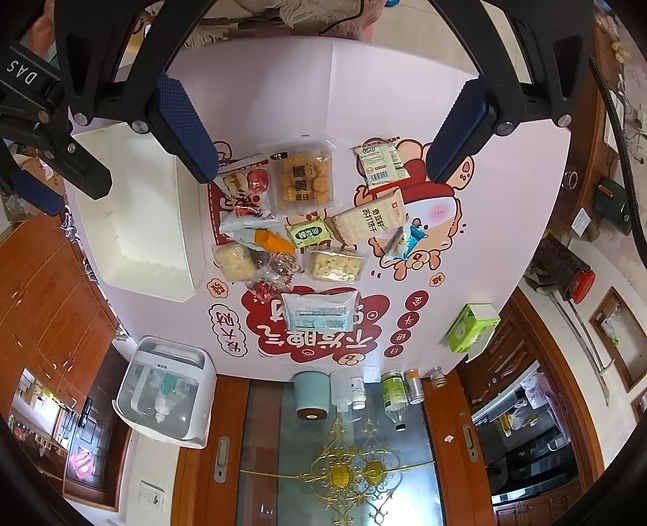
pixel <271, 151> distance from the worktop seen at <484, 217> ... 40.1 centimetres
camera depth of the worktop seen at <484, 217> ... 41.1 centimetres
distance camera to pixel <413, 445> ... 58.2 centimetres
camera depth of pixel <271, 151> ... 30.7 centimetres
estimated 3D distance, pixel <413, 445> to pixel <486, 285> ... 55.5 centimetres
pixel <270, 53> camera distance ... 25.8 centimetres
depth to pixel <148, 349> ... 56.3 centimetres
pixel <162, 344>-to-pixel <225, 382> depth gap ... 11.6 centimetres
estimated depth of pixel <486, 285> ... 51.5 centimetres
